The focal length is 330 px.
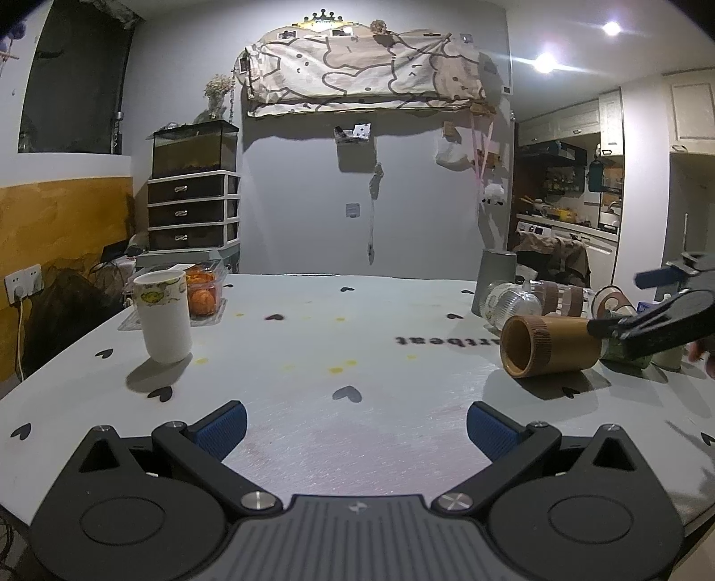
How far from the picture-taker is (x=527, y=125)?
261.5 centimetres

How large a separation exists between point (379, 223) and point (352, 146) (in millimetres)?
333

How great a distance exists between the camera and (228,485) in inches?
2.56

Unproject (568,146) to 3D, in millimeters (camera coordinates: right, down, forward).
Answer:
(1922, -1637, 2268)

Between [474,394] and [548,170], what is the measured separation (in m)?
3.68

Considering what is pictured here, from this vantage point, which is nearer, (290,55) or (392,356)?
(392,356)

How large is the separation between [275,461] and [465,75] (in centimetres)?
142.8

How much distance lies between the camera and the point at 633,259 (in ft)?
4.83

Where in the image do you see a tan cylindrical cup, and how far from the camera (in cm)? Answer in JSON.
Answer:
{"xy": [548, 347], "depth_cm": 31.9}

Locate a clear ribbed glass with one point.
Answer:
(512, 306)

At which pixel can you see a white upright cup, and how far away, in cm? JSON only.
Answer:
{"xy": [163, 322], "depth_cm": 32.6}

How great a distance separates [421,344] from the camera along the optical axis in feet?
1.43

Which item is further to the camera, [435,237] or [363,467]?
[435,237]

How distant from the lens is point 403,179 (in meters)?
1.23

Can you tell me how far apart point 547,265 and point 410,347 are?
1207 millimetres

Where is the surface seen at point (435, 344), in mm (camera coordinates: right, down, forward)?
(104, 24, 440)

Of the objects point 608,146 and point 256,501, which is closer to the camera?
point 256,501

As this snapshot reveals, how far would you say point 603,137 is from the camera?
156.9cm

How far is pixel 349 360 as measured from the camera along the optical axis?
1.285 feet

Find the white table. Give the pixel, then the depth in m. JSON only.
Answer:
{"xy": [335, 358], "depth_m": 0.394}

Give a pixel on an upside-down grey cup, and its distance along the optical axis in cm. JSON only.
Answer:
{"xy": [494, 275], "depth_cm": 51.6}

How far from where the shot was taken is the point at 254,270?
1.36 metres
